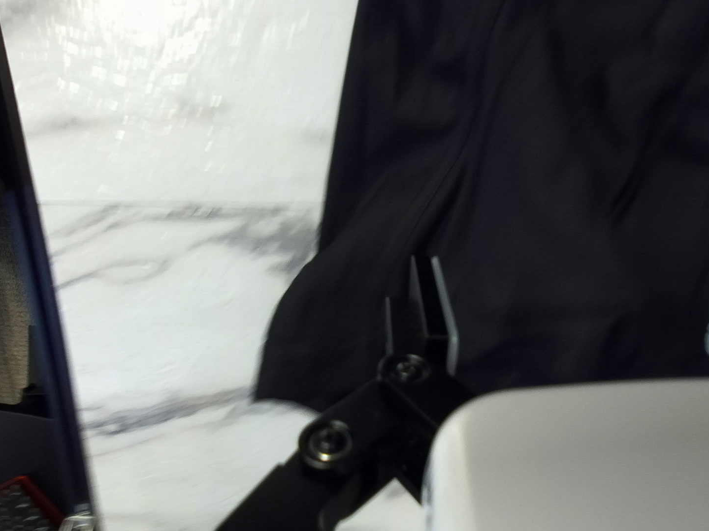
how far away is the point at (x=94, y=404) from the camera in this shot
The z-distance from the camera to the point at (x=94, y=404) is 0.369m.
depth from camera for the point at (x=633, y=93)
The distance between the lens and the point at (x=633, y=93) is 0.253m.
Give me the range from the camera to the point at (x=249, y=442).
In this image, the depth of the point at (x=249, y=442) is roughly 0.369m.
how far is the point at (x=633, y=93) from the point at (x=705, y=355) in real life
As the crow flies, the point at (x=705, y=355) to the point at (x=633, y=93) is 0.154m.
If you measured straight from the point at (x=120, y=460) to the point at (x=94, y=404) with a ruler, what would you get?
The point at (x=120, y=460) and the point at (x=94, y=404) are 0.049m apart.
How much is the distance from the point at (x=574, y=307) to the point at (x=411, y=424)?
The real-world distance between the point at (x=574, y=307) and the point at (x=411, y=424) is approximately 0.224m.
